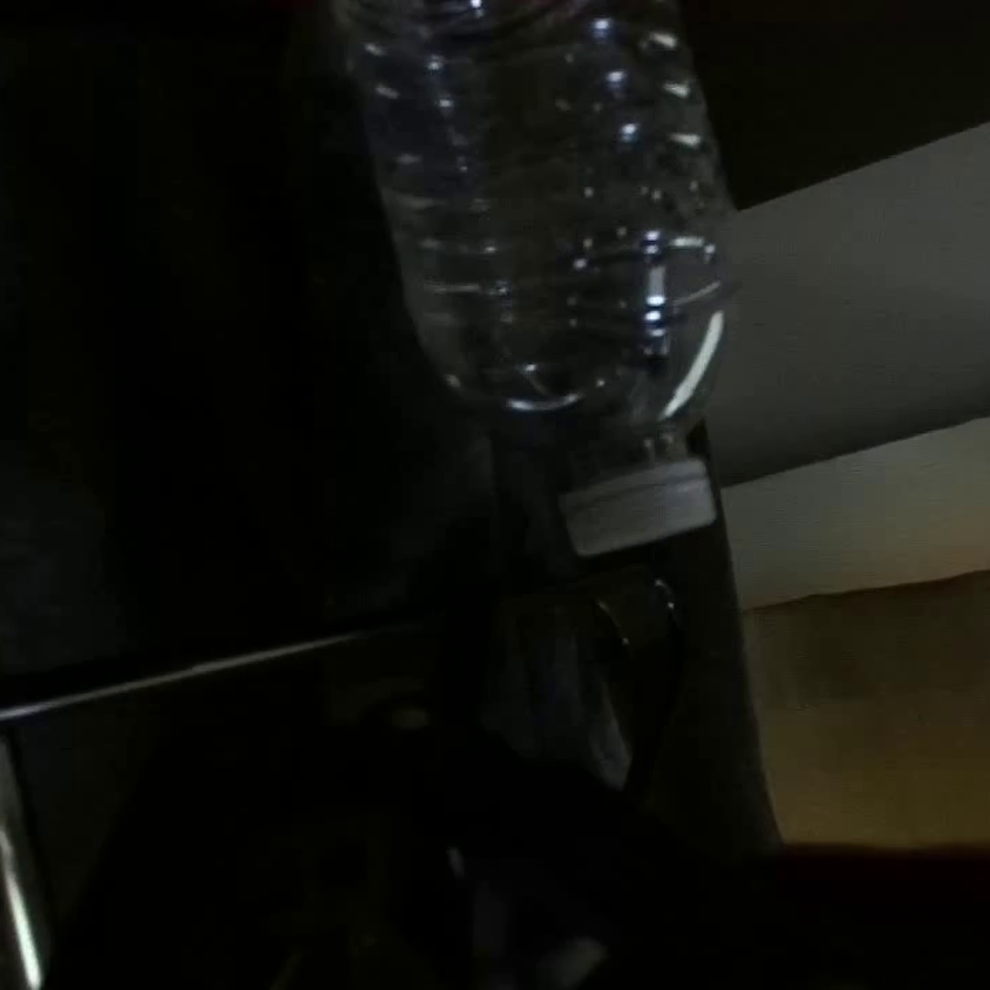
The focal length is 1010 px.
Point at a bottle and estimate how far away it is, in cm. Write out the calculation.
Pixel: (556, 201)
Edge pixels: (406, 292), (729, 213)
Span in the image = √((729 - 406)² + (292 - 213)²) = 333 px
True span ≈ 6.4 cm
Depth = focal length × true span / span in the image = 1010 × 6.4 / 333 = 19.4 cm
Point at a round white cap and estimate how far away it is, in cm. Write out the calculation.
Pixel: (648, 503)
Edge pixels: (567, 526), (710, 488)
Span in the image = √((710 - 567)² + (526 - 488)²) = 148 px
True span ≈ 2.7 cm
Depth = focal length × true span / span in the image = 1010 × 2.7 / 148 = 18.4 cm
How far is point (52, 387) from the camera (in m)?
0.285
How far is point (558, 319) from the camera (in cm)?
18.6
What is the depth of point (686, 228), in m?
0.186
